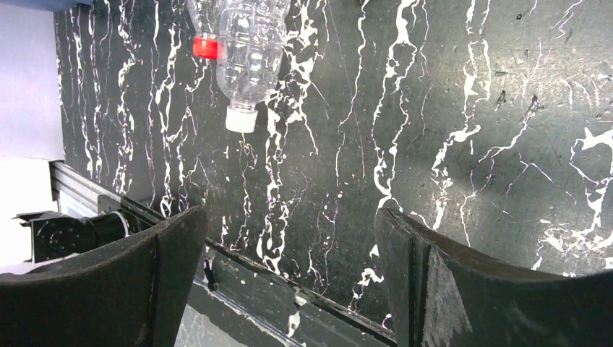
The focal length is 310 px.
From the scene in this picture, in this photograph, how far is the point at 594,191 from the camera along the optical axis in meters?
0.21

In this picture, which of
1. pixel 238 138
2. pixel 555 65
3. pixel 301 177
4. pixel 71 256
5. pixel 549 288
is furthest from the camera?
pixel 71 256

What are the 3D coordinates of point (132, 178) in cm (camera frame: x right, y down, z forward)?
(-30.0, 0.4, 53.6)

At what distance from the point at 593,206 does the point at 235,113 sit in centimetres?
30.3

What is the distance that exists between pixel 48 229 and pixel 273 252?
1.091 feet

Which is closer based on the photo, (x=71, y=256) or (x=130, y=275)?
(x=130, y=275)

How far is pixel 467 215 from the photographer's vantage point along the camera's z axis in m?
0.26

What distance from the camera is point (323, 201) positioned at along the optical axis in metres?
0.33

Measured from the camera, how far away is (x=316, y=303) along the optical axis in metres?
0.36

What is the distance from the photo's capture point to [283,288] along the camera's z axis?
385 millimetres

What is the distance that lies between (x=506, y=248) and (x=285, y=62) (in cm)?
26.7

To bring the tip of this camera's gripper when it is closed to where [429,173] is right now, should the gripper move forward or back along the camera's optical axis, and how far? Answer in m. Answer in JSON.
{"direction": "forward", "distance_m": 0.118}

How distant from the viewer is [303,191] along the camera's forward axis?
342 mm

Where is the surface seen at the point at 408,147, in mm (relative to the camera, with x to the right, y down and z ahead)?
(89, -25, 274)

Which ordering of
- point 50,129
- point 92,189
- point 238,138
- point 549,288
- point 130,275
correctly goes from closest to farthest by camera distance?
point 549,288 < point 130,275 < point 238,138 < point 92,189 < point 50,129

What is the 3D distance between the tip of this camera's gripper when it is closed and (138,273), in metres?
0.07

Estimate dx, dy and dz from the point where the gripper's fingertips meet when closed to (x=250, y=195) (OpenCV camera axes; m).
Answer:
(-0.061, 0.006, 0.238)

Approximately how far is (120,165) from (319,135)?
1.365 feet

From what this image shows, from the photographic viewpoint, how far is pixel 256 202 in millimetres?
383

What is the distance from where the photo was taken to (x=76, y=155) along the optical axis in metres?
0.65

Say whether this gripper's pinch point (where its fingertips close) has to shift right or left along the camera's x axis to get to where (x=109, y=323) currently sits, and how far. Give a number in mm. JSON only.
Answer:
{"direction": "left", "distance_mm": 41}

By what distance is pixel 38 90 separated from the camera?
653mm

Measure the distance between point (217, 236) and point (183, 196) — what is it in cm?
8.6

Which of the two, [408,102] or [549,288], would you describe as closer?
[549,288]

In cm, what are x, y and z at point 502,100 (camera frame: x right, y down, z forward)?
(14.6, -5.7, 23.1)

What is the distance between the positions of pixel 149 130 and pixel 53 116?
0.38m
